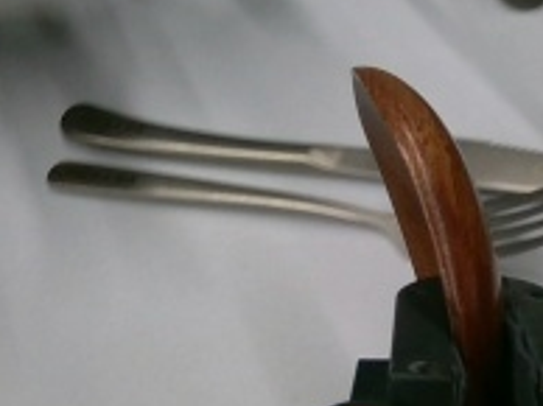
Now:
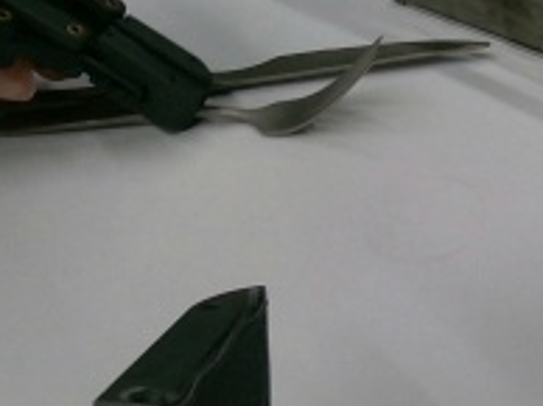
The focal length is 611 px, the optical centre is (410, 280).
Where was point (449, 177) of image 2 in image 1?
out of view
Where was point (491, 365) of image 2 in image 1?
out of view
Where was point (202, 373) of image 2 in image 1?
on the gripper
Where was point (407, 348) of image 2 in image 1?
out of view
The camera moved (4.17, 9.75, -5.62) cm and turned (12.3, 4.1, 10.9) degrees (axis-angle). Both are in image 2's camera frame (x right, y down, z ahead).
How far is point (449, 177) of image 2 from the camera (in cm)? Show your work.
In image 1: out of view, so can't triangulate
Depth: about 20.4 cm
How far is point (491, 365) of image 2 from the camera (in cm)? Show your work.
In image 1: out of view, so can't triangulate
Depth: about 15.4 cm
